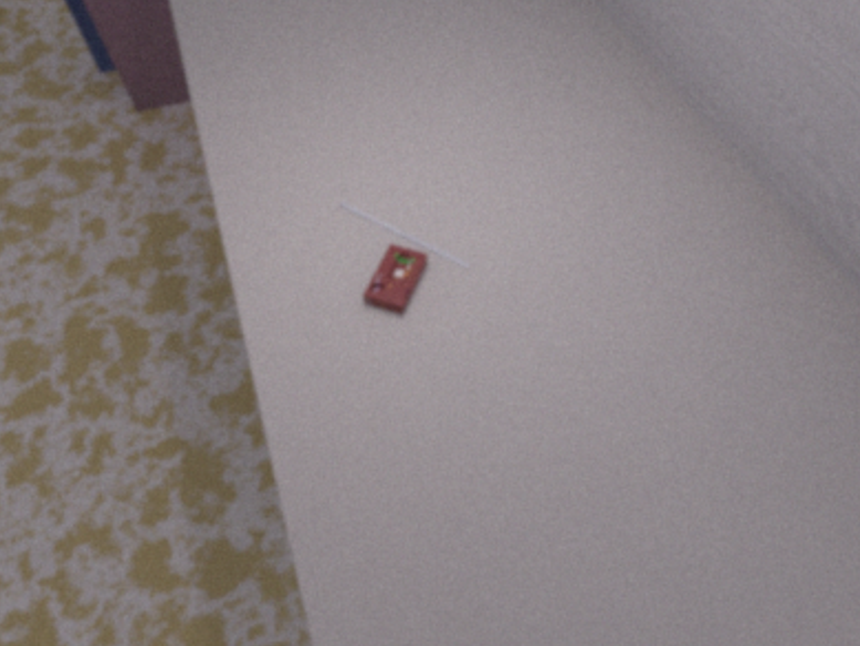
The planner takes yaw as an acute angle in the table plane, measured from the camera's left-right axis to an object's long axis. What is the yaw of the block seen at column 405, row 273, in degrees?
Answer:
70
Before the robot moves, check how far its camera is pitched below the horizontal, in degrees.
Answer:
55
